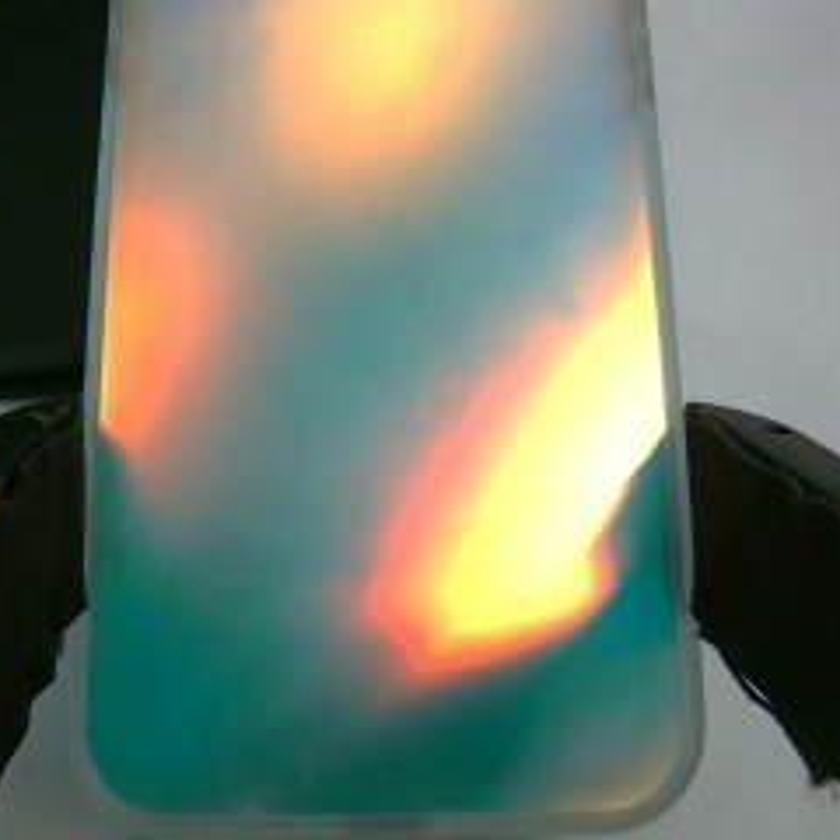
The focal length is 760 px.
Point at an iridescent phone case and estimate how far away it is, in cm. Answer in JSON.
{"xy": [386, 652], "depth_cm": 8.1}
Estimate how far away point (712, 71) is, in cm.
15.1
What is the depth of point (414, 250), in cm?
9.0
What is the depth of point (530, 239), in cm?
9.0
